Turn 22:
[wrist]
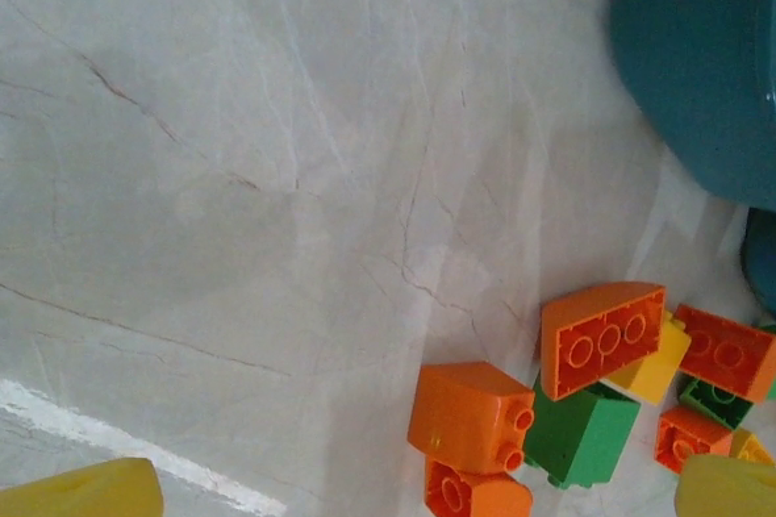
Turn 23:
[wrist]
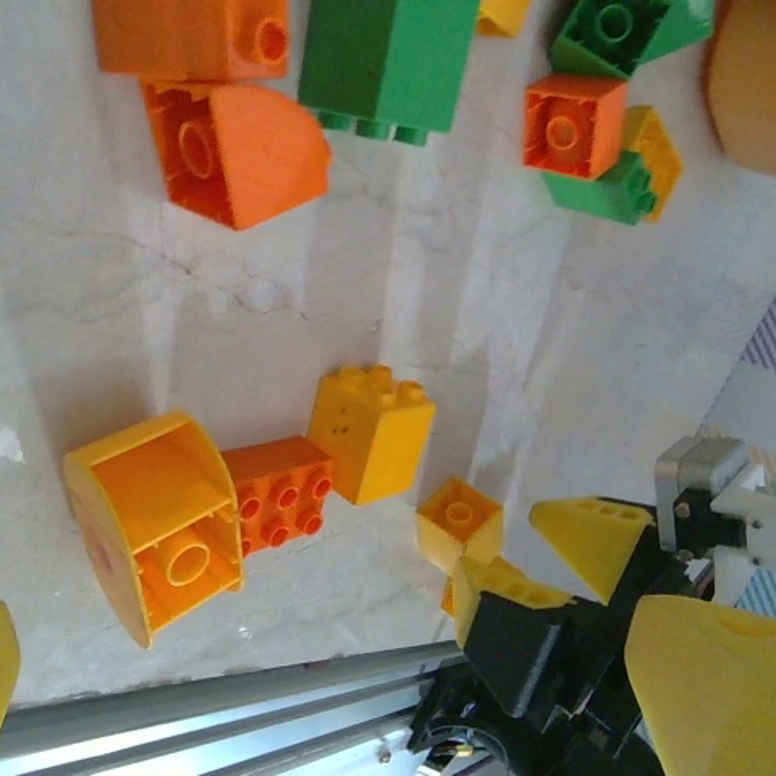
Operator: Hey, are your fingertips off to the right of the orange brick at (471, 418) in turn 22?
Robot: Nope.
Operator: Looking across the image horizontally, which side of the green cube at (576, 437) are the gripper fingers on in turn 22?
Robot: Left.
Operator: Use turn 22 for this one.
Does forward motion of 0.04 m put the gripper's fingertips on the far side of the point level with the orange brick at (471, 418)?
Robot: Nope.
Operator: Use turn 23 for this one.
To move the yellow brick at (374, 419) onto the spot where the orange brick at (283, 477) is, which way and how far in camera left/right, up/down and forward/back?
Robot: Left: 0.03 m; down: 0.02 m; back: 0.00 m.
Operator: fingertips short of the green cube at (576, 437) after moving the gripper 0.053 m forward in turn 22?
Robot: Yep.
